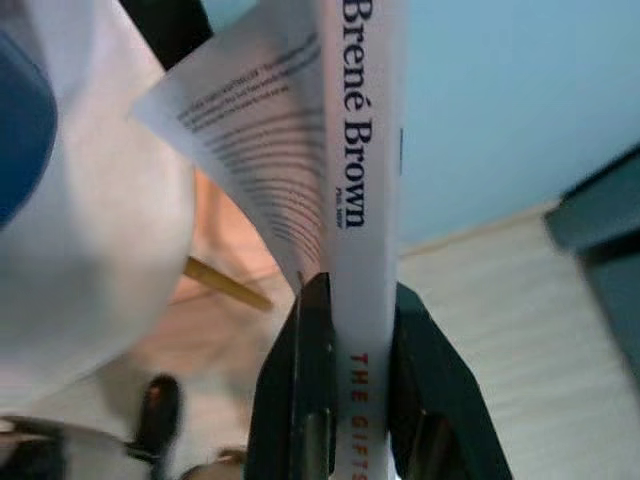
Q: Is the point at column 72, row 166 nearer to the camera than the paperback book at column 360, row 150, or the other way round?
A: the paperback book at column 360, row 150
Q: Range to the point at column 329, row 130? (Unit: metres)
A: 0.062 m
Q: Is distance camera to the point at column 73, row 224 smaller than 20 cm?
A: no
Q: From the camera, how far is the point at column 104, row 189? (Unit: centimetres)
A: 33.7 cm
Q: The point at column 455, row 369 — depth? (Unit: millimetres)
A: 69 mm
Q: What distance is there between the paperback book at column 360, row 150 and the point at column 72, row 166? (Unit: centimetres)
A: 36.1 cm
